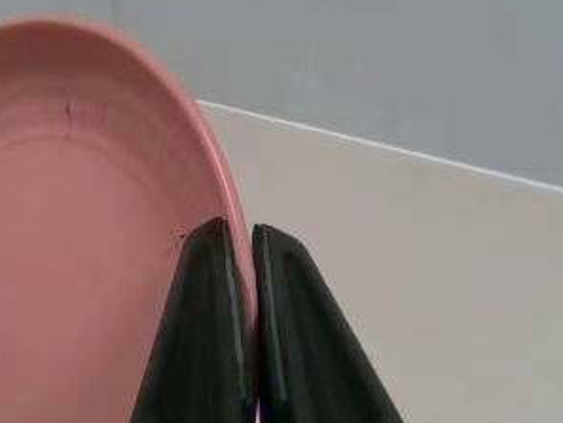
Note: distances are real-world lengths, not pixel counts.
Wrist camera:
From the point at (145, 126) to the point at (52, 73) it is 0.03 meters.
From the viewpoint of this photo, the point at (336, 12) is 0.65 meters away.
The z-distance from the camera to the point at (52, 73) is 0.16 meters.
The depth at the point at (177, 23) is 0.71 meters.
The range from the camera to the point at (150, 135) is 0.15 meters.
